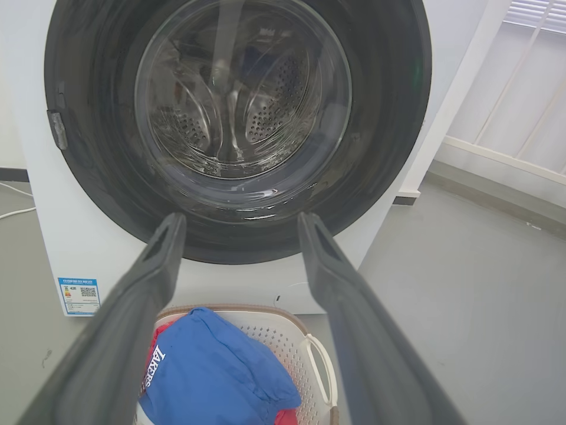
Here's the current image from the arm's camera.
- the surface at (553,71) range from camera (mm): 1558
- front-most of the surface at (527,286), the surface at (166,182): surface at (166,182)
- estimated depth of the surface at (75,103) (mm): 307
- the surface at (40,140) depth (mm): 341
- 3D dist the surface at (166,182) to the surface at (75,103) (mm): 162
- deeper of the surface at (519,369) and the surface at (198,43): surface at (519,369)
